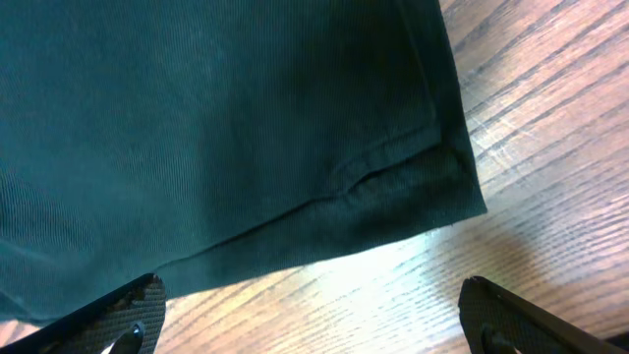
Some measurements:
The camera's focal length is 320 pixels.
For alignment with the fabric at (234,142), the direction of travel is left.
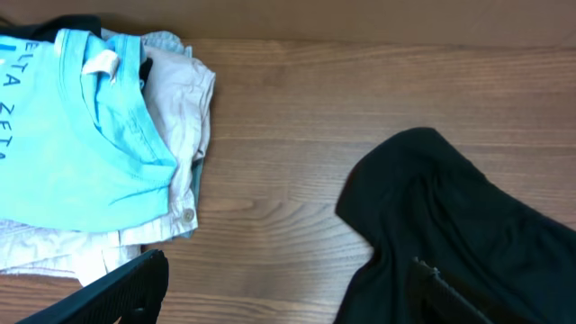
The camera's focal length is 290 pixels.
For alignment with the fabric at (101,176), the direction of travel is left.
